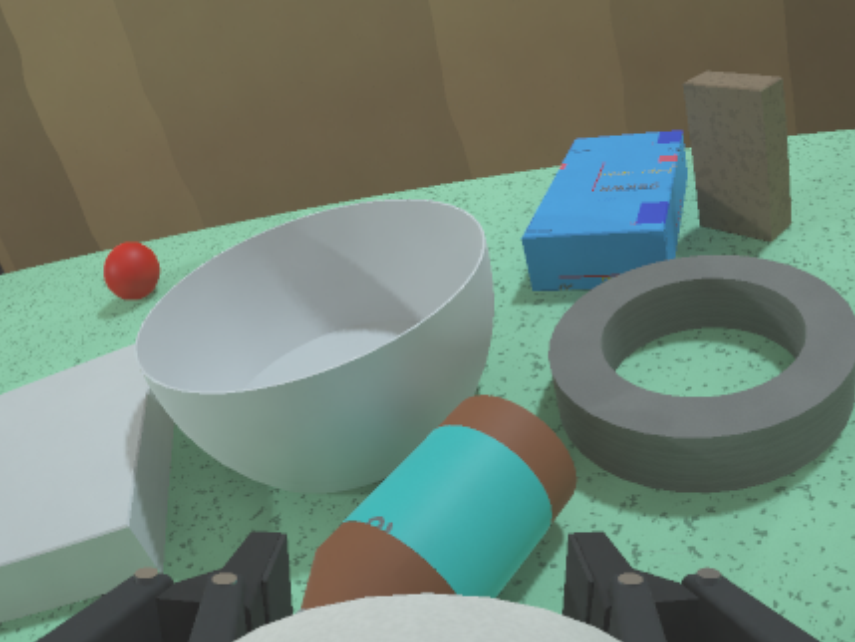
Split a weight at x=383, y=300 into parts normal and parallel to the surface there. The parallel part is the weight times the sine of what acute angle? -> 64°
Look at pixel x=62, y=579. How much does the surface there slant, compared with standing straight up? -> 0°
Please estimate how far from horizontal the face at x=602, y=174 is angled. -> 0°
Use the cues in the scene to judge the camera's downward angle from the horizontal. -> 29°
